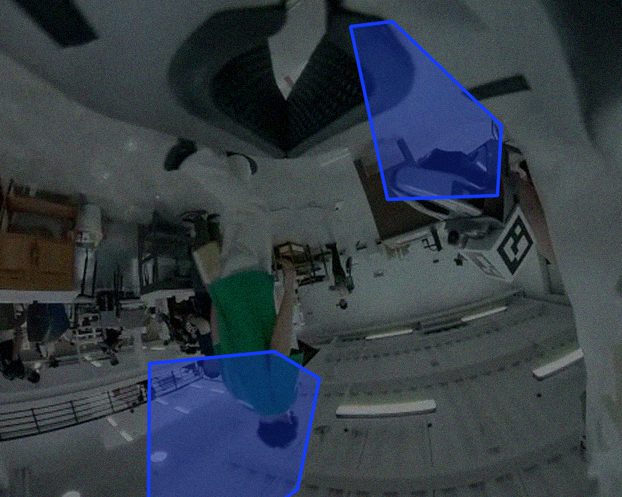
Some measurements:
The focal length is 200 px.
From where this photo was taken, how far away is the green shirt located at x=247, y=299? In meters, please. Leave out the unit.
0.83

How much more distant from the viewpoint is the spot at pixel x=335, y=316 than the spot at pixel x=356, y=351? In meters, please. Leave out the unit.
1.46

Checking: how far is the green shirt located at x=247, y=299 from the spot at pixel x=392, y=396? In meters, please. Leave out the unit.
3.22

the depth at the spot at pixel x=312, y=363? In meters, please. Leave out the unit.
4.39

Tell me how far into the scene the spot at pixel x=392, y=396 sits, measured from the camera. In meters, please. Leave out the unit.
2.68

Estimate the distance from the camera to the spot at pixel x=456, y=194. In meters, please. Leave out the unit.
0.19

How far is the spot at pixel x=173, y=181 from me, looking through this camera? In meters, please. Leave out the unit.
1.26

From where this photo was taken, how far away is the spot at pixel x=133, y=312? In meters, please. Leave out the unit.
1.88

